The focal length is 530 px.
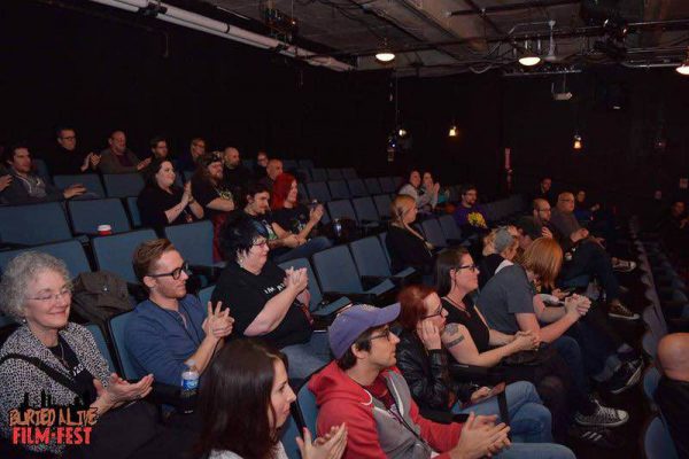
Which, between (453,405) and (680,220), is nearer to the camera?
(453,405)

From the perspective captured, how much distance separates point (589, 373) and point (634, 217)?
8009 millimetres

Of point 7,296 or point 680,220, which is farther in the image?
point 680,220

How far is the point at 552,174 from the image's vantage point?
38.4 feet

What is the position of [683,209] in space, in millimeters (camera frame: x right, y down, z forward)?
(6082, -360, 9438)

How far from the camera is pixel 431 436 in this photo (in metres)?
2.09

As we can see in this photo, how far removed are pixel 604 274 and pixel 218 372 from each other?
4.82 metres

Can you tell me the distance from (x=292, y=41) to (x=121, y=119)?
3405 mm

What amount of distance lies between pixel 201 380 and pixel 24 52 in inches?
199

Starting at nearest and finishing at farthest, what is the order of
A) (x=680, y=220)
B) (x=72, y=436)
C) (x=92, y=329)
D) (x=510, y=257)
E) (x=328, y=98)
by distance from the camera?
(x=72, y=436) < (x=92, y=329) < (x=510, y=257) < (x=680, y=220) < (x=328, y=98)

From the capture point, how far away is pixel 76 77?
6141mm

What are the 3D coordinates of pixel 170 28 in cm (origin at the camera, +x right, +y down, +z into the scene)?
(-238, -276, 721)

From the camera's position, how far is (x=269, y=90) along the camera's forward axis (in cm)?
939

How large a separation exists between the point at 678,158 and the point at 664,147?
36cm

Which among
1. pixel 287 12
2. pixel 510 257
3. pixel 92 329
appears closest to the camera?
pixel 92 329

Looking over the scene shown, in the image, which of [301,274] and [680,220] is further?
[680,220]

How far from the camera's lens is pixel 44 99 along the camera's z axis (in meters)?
5.84

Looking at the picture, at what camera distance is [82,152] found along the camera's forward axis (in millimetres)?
5965

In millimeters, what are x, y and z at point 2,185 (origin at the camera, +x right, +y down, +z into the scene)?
(-2897, -375, 4465)

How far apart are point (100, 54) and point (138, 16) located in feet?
2.44

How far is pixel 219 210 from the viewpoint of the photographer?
4863 millimetres

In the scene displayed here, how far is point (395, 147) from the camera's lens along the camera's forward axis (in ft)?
37.0

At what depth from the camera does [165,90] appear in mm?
7266
